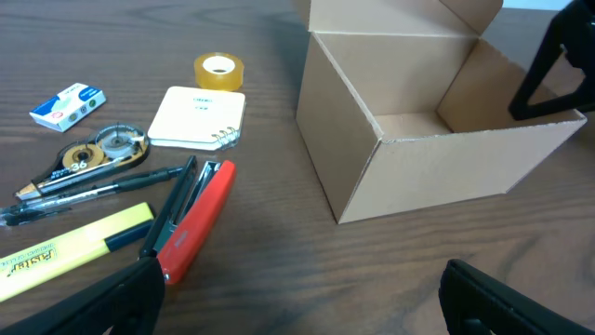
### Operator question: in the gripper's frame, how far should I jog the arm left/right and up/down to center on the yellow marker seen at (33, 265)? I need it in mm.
164 mm left / 64 mm down

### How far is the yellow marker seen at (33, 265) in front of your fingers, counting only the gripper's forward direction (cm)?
About 6.8 cm

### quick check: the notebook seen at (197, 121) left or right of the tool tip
Left

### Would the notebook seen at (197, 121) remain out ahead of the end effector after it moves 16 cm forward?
Yes

